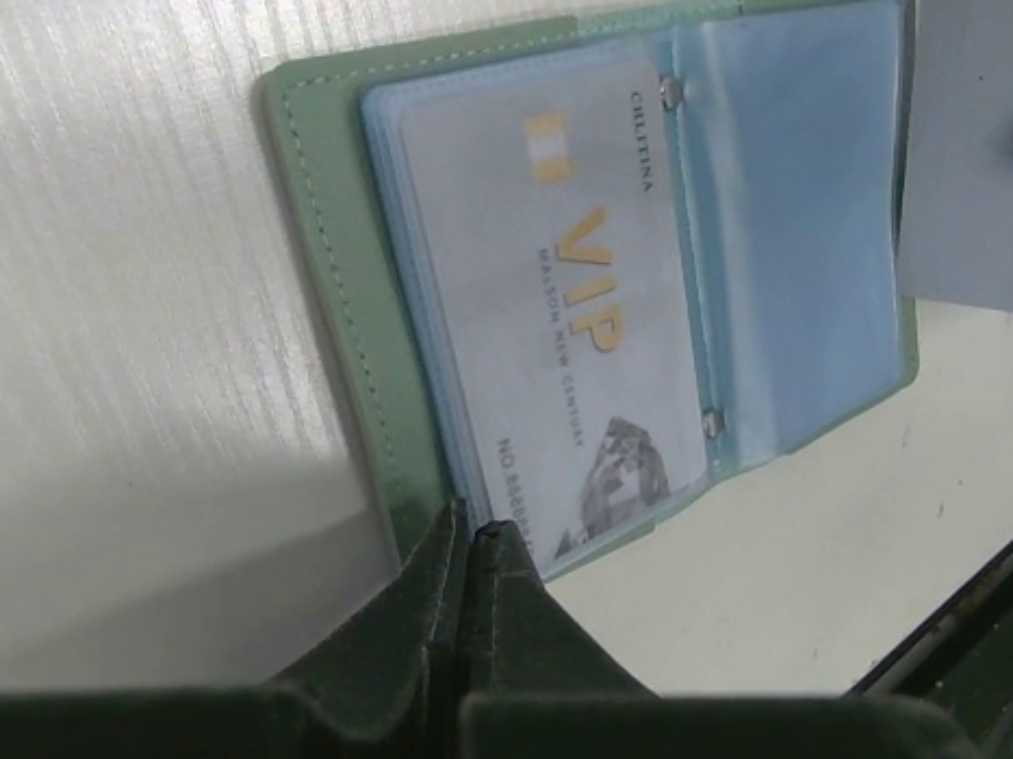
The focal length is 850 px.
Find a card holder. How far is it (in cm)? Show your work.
Location: (779, 120)
Endpoints: (585, 19), (665, 516)
Size in the image = sqrt((665 - 585)^2 + (516 - 19)^2) = 503 px
Real size: about 9.9 cm
Distance = focal length * real size / size in the image = 850 * 9.9 / 503 = 16.7 cm
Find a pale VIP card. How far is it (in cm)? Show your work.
Location: (543, 172)
Endpoints: (523, 73), (611, 531)
Size in the image = sqrt((611 - 523)^2 + (531 - 73)^2) = 466 px
Real size: about 8.8 cm
Distance = focal length * real size / size in the image = 850 * 8.8 / 466 = 16.1 cm
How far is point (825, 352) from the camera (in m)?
0.203
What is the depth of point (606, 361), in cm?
16.3
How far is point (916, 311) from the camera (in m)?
0.235
